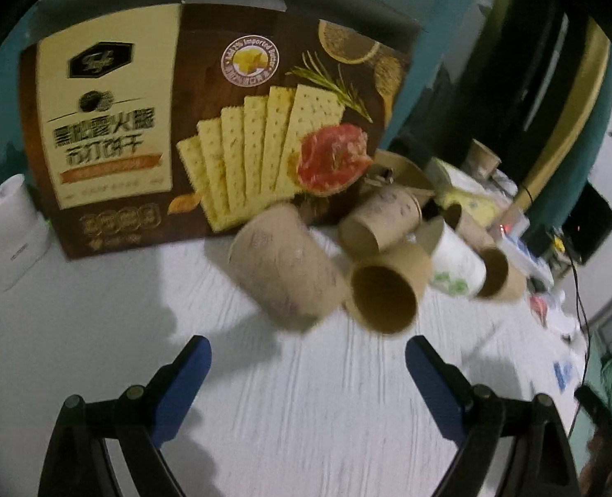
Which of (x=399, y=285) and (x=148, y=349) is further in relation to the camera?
(x=399, y=285)

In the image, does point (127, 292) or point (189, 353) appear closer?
point (189, 353)

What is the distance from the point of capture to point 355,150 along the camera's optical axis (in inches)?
9.25

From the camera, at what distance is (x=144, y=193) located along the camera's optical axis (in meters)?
0.177

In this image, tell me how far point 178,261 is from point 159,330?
72 mm

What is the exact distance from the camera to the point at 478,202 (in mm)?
335

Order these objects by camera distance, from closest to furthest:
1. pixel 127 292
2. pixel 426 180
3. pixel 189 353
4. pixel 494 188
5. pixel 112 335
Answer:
pixel 189 353 < pixel 112 335 < pixel 127 292 < pixel 426 180 < pixel 494 188

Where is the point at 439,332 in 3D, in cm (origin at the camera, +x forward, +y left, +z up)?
(23.3, -14.3, -8.7)

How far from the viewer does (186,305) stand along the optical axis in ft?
0.623

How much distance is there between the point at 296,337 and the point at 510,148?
3.652ft

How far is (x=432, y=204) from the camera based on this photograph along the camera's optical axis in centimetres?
36.3

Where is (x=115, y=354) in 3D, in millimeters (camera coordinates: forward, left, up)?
(141, 146, -77)

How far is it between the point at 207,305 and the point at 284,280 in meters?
0.075

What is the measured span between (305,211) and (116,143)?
19.6 centimetres

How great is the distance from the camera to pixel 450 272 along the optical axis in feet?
0.802

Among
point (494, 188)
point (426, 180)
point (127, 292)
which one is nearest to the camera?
point (127, 292)

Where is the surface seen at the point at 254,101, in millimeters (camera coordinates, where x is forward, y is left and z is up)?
(163, 38, 109)

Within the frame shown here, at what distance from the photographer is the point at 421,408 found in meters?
0.171

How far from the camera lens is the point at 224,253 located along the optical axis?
239 millimetres

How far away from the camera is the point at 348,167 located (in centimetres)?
24.8

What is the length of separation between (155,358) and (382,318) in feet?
0.641

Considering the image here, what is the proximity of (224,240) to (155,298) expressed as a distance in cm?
9.4
